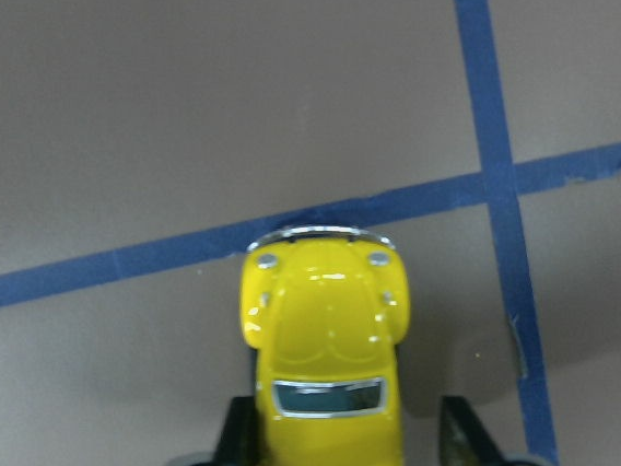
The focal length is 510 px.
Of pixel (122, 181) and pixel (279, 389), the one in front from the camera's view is pixel (279, 389).
